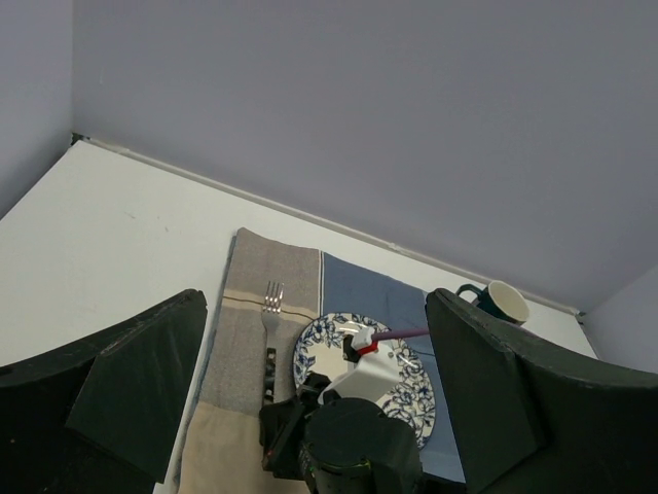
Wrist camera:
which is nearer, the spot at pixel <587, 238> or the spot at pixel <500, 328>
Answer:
The nearer one is the spot at pixel <500, 328>.
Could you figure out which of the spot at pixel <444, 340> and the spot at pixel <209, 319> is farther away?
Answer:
Looks like the spot at pixel <209, 319>.
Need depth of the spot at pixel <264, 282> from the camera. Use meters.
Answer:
The spot at pixel <264, 282> sits about 0.596 metres away.
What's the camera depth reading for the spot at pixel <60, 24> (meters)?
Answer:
About 0.536 metres from the camera.
